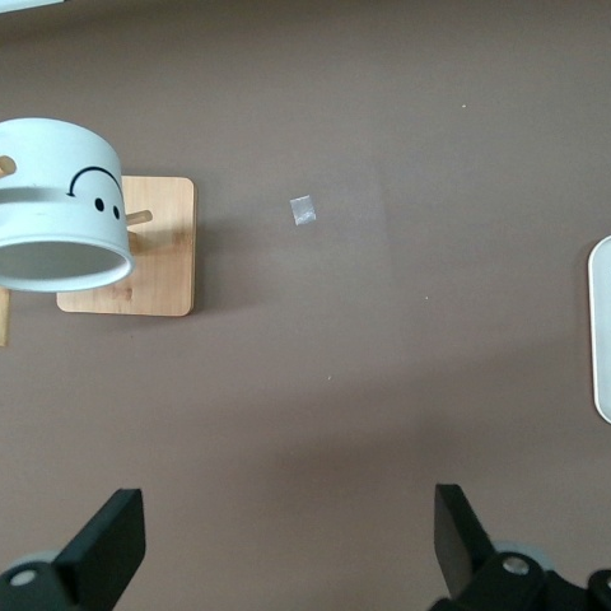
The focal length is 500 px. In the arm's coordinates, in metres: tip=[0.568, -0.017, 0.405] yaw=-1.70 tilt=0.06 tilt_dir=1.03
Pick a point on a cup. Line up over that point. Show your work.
Cup: pixel (46, 228)
Spot straight below the gripper: (334, 341)
Gap right in the image: about -0.156 m
Gap up in the image: about 0.105 m
Image right, in the arm's axes = (cos(yaw), sin(yaw)) = (cos(-1.70), sin(-1.70)) = (-0.129, -0.992)
Image up, in the arm's axes = (-sin(yaw), cos(yaw)) = (0.992, -0.129)
Move = gap right * image right + gap up * image up = -0.156 * (-0.129, -0.992) + 0.105 * (0.992, -0.129) = (0.124, 0.141) m
Target = tip + move = (0.568, -0.017) + (0.124, 0.141) = (0.692, 0.124) m
Distance to move = sqrt(0.124^2 + 0.141^2) = 0.188 m
Already lined up (within 0.02 m)? 0.188 >= 0.02, so no
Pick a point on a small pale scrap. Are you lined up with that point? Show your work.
Small pale scrap: pixel (301, 206)
Spot straight below the gripper: (334, 341)
Gap right in the image: about -0.035 m
Gap up in the image: about 0.156 m
Image right, in the arm's axes = (cos(yaw), sin(yaw)) = (cos(-1.70), sin(-1.70)) = (-0.129, -0.992)
Image up, in the arm's axes = (-sin(yaw), cos(yaw)) = (0.992, -0.129)
Move = gap right * image right + gap up * image up = -0.035 * (-0.129, -0.992) + 0.156 * (0.992, -0.129) = (0.159, 0.015) m
Target = tip + move = (0.568, -0.017) + (0.159, 0.015) = (0.727, -0.002) m
Distance to move = sqrt(0.159^2 + 0.015^2) = 0.160 m
Lined up (within 0.02 m)? 0.160 >= 0.02, so no
